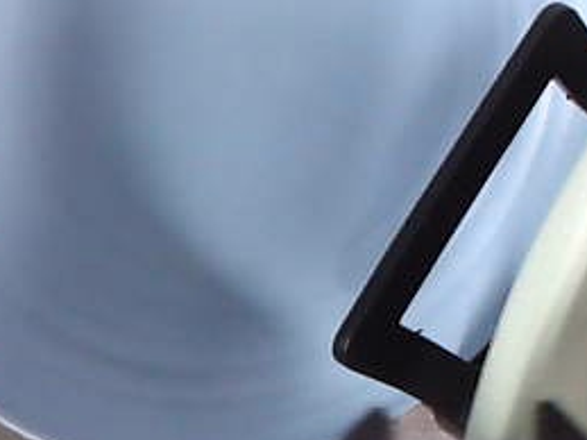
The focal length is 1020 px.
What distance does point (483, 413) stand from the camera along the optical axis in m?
0.108

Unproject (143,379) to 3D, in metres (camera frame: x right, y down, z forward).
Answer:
(-0.036, 0.039, 0.261)

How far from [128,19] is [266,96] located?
0.130 ft

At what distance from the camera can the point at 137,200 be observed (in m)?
0.258

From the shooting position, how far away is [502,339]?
0.357 feet

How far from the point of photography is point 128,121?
25.2 cm

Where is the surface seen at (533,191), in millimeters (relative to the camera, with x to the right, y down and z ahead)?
(68, -8, 288)

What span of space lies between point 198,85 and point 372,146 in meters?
0.051

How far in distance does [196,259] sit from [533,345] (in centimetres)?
17.2

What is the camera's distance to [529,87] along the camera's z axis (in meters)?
0.250

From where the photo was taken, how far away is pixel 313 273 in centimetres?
28.4

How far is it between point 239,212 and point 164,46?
0.156ft

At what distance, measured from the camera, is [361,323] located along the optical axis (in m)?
0.249

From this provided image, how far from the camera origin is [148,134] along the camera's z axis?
0.255 meters

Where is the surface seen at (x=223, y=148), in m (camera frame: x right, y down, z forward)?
(-0.017, -0.018, 0.265)

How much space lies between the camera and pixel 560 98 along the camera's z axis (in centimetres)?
28.2
